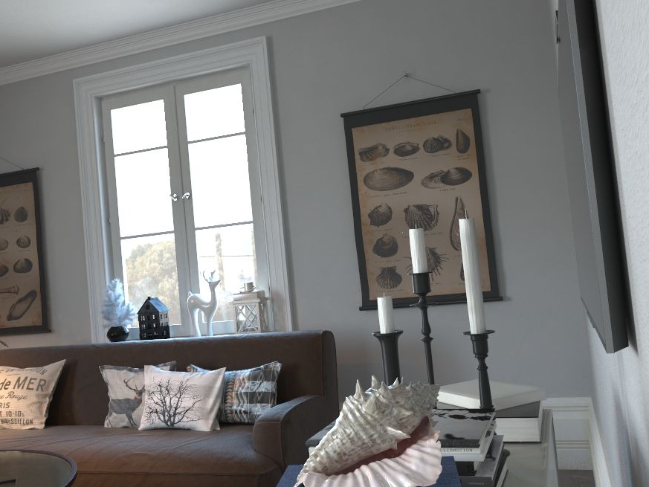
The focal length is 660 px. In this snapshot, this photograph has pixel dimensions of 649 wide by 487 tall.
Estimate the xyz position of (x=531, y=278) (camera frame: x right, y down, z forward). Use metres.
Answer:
(1.09, 0.18, 3.47)

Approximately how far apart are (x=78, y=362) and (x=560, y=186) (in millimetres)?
2785

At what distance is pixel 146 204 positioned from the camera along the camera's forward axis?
4322 millimetres

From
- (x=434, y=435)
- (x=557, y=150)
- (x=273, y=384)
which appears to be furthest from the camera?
(x=557, y=150)

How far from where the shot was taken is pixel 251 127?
13.3 feet

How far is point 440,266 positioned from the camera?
360 cm

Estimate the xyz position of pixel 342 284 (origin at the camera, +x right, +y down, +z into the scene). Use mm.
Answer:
(103, 236, 3819)

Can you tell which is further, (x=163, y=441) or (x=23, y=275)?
(x=23, y=275)

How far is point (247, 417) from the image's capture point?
3088 millimetres

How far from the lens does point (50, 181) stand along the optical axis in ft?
14.8

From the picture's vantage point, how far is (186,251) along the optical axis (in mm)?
4198

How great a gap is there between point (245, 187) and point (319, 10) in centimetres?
115

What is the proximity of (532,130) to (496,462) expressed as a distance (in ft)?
9.04

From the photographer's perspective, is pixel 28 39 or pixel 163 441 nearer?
pixel 163 441

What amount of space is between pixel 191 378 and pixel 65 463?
0.76 meters

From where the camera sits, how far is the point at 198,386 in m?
3.10

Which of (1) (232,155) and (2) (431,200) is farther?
(1) (232,155)

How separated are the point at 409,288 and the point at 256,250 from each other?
3.25 feet

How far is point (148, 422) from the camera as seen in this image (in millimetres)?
3138

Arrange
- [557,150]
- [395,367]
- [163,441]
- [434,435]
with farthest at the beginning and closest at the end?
1. [557,150]
2. [163,441]
3. [395,367]
4. [434,435]

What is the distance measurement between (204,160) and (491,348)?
208cm

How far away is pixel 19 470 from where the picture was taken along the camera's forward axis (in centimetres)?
244

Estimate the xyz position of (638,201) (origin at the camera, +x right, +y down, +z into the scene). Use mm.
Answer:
(340, -46, 715)
